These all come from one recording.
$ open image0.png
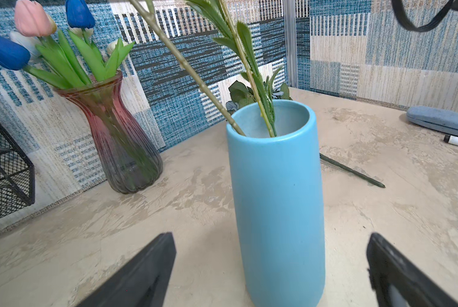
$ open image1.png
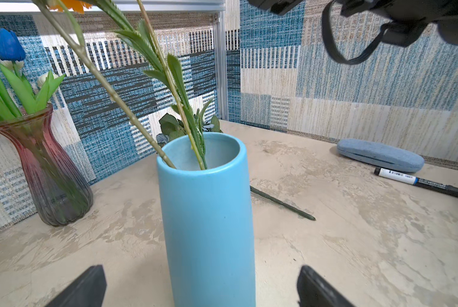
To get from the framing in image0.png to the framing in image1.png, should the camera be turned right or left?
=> Right
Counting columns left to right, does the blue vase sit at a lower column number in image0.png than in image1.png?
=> No
